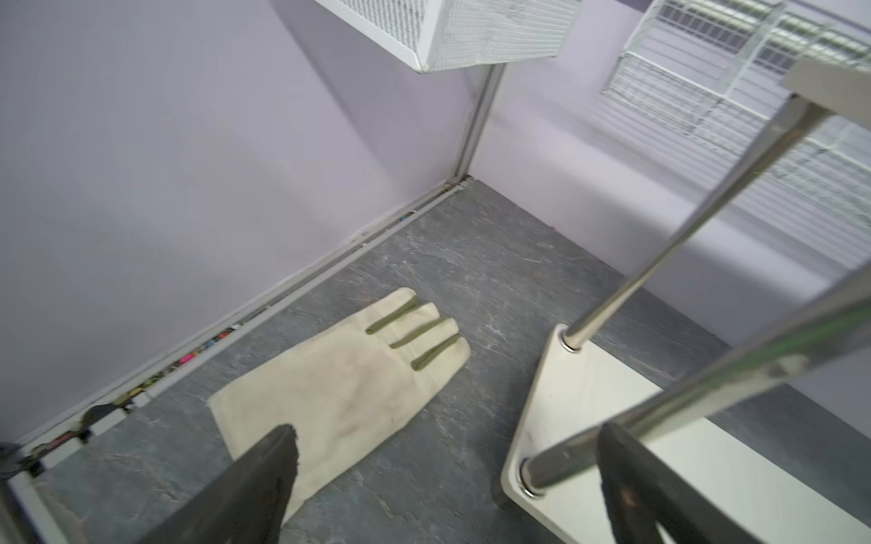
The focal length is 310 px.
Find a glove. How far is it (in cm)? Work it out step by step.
Position in the image: (352, 382)
Edge pixels: (305, 341), (384, 440)
Apparent size = sqrt((384 - 305)**2 + (440 - 341)**2) = 127 px
Real size ~ 13.0 cm
Depth = focal length * real size / apparent size = 310 * 13.0 / 127 = 31.7 cm
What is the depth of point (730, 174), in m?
0.217
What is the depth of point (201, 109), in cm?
24.7
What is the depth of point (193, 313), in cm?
34.1
